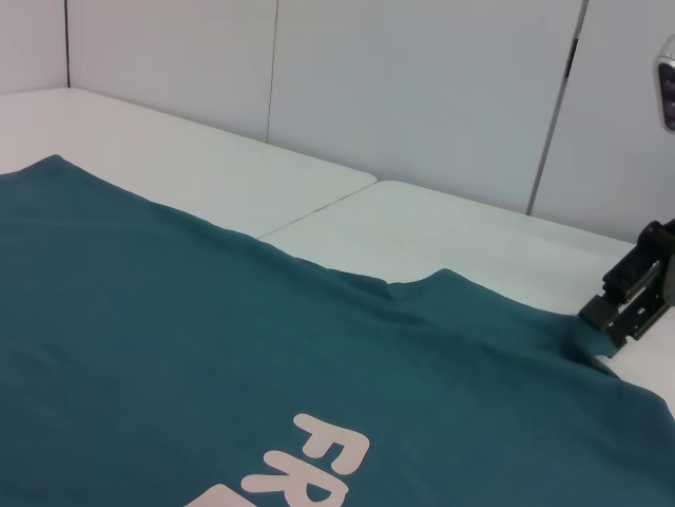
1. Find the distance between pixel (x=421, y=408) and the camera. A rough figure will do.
40cm.
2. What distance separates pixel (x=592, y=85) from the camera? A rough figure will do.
72cm.
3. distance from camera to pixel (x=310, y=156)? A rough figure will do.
90cm.
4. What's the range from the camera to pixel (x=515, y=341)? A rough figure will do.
48cm.
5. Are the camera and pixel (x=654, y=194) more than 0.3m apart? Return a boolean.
True
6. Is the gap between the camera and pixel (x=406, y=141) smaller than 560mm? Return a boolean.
False
